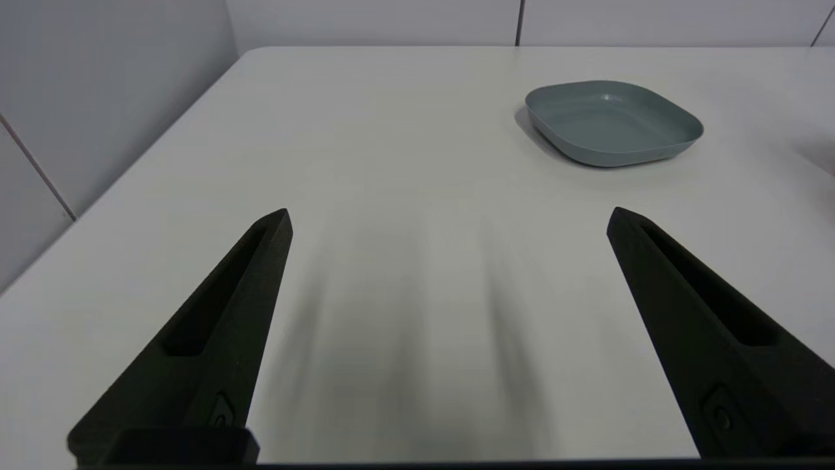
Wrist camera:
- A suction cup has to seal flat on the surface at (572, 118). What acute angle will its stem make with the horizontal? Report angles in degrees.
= 87
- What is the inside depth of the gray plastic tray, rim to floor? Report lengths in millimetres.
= 18
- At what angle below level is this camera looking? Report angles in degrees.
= 41
